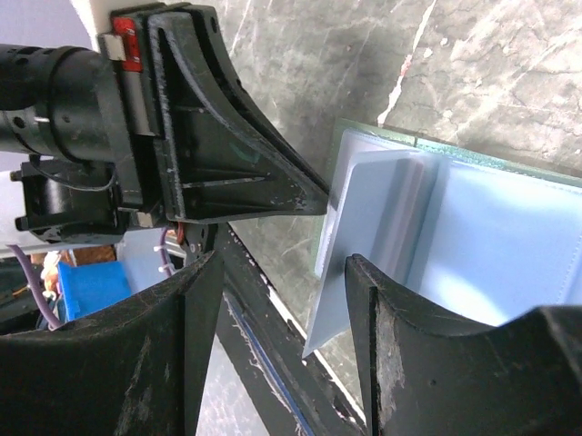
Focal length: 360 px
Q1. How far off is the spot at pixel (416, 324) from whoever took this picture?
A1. Relative to the camera, the spot at pixel (416, 324) sits at a depth of 0.069 m.

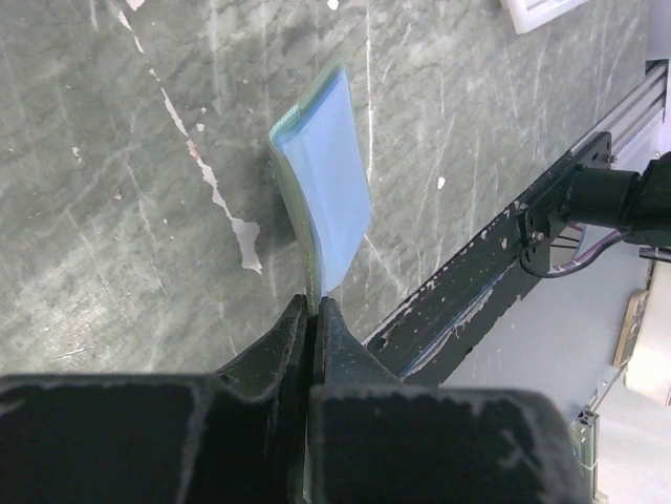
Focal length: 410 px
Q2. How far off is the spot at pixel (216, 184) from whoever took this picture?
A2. Relative to the camera, the spot at pixel (216, 184) sits at a depth of 0.225 m.

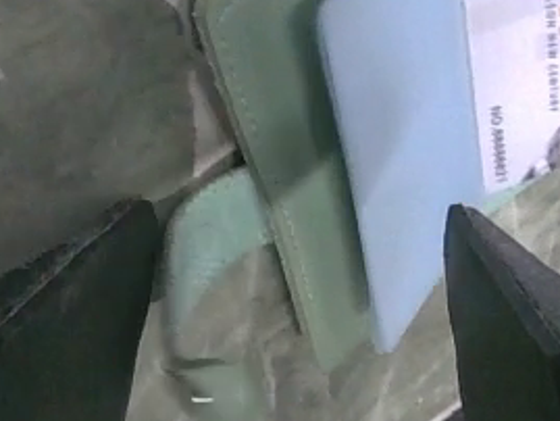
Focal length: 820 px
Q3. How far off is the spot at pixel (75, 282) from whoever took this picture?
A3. Relative to the camera, the spot at pixel (75, 282) sits at a depth of 0.114 m.

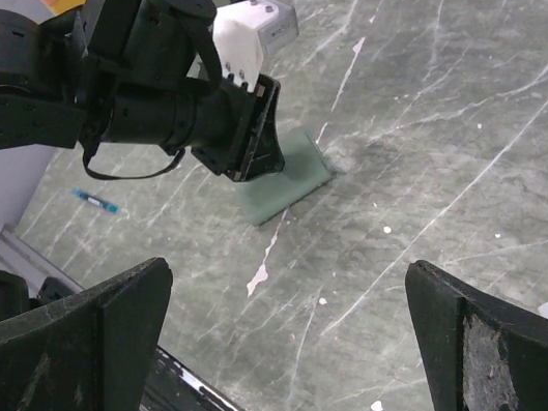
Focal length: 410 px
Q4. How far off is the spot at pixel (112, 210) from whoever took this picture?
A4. Relative to the camera, the spot at pixel (112, 210) sits at a depth of 0.612 m.

